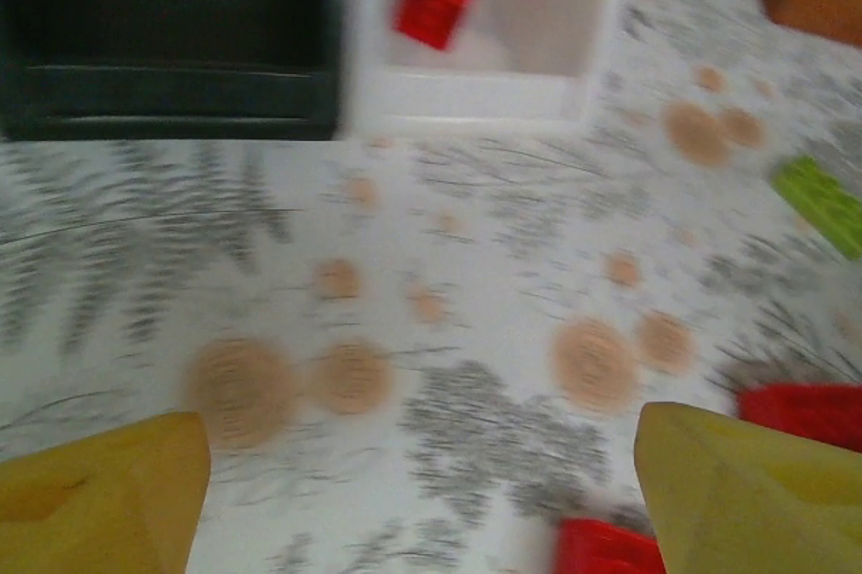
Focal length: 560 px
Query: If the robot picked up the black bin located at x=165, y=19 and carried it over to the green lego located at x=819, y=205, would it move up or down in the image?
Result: Down.
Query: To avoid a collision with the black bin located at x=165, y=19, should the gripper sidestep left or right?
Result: Right.
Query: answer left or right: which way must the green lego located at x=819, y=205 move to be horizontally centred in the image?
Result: Left.
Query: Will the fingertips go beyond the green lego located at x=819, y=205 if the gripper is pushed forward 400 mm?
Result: Yes.
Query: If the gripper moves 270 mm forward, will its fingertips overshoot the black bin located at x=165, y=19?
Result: Yes.
